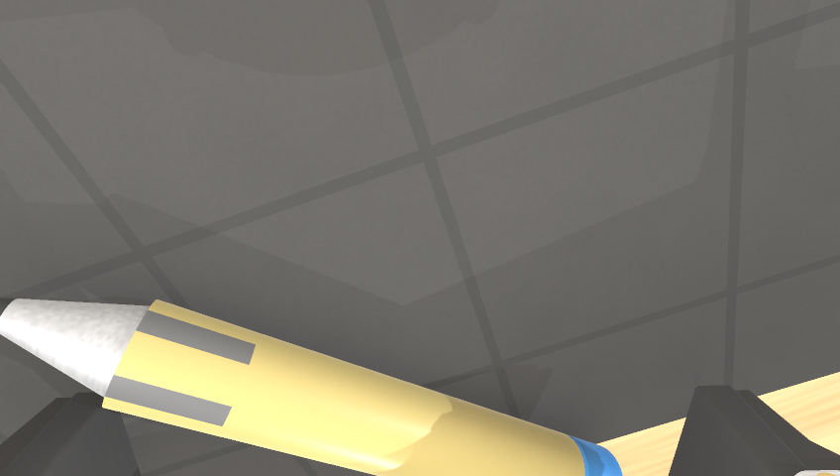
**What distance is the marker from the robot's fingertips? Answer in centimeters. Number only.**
2.6

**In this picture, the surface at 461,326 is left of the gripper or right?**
right

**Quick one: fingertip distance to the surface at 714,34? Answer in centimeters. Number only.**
8.2

